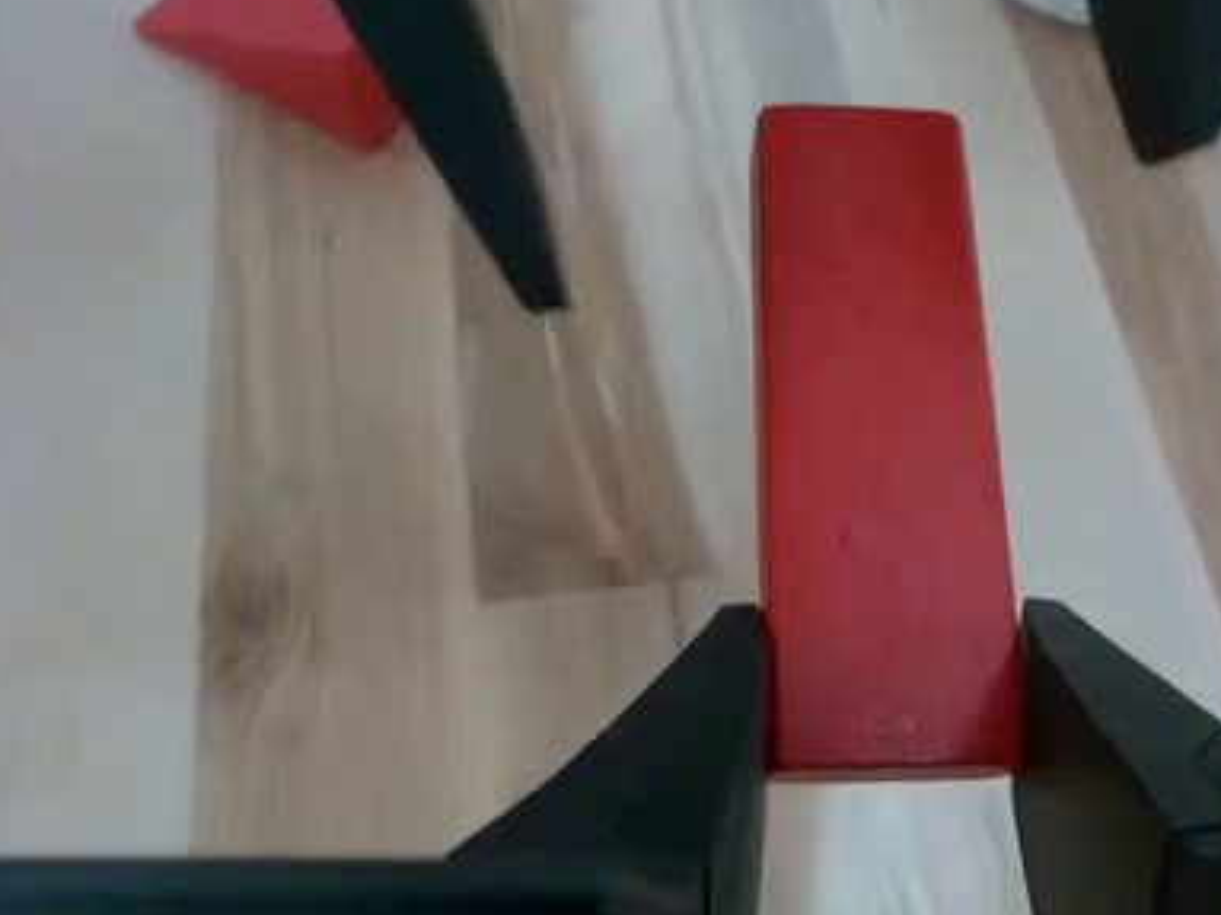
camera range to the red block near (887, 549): 10 cm
